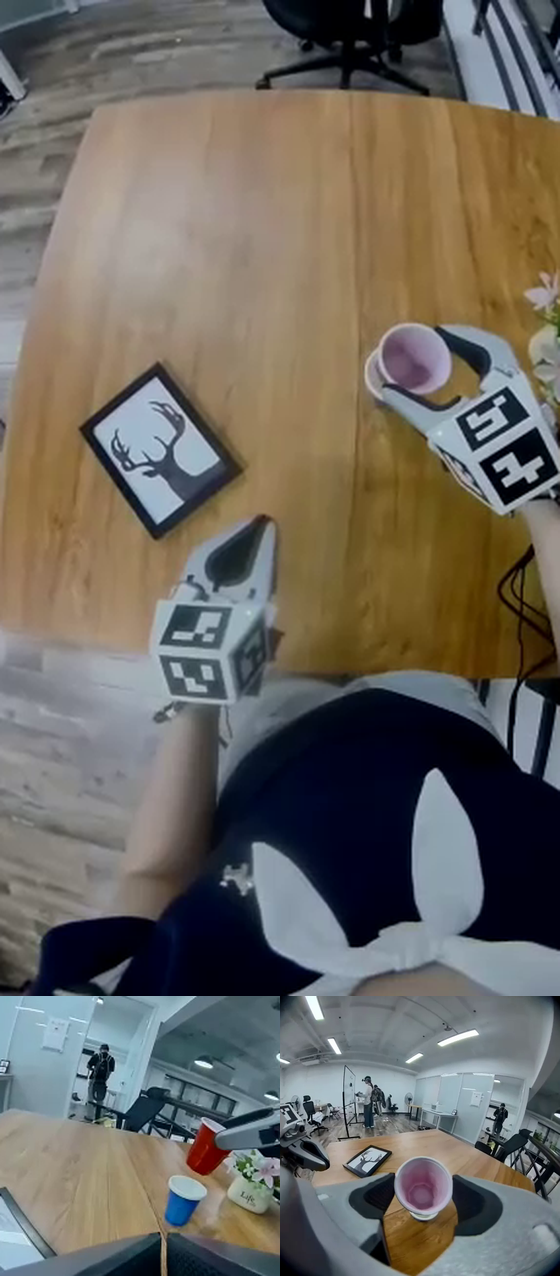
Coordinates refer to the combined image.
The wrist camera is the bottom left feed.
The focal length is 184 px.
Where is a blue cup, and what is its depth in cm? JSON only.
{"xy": [185, 1200], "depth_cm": 32.2}
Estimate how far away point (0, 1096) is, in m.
2.292
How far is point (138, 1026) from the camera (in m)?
3.306
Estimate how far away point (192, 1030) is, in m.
4.625
